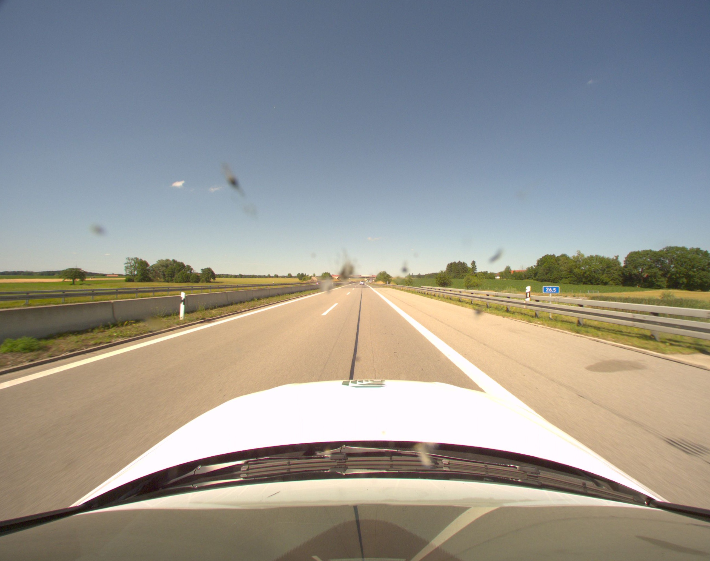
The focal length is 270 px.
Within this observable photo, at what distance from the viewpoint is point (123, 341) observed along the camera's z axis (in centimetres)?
712

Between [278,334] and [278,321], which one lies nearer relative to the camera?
[278,334]

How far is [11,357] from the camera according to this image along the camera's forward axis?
5.21 meters

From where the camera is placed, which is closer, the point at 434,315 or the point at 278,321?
the point at 278,321

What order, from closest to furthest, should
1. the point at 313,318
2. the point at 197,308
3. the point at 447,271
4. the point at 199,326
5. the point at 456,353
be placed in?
1. the point at 456,353
2. the point at 199,326
3. the point at 313,318
4. the point at 197,308
5. the point at 447,271

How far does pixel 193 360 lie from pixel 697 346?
32.3 ft

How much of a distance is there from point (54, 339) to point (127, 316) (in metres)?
2.72

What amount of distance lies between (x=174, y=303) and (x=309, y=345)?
8177mm

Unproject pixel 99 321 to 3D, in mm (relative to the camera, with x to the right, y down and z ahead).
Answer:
(-7714, 1231, 7869)

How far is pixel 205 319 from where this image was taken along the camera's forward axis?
10959 millimetres

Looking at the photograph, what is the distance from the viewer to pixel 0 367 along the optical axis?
15.8 feet

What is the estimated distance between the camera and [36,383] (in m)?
4.13

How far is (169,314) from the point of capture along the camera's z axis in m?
10.6

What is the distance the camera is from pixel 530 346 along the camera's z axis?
5857mm

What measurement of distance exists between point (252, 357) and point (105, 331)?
18.0 ft

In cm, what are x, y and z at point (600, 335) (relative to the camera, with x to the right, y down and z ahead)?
(593, 138, 655)

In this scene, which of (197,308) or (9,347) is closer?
(9,347)

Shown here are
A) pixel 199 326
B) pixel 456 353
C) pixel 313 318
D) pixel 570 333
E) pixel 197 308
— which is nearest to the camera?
pixel 456 353

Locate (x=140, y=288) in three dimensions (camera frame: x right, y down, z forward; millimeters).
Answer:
(-20871, 873, 25218)

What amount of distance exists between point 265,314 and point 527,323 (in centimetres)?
1073

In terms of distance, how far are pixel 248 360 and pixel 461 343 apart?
4681 millimetres

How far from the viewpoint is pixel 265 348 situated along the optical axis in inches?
236

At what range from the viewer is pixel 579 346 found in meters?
5.88
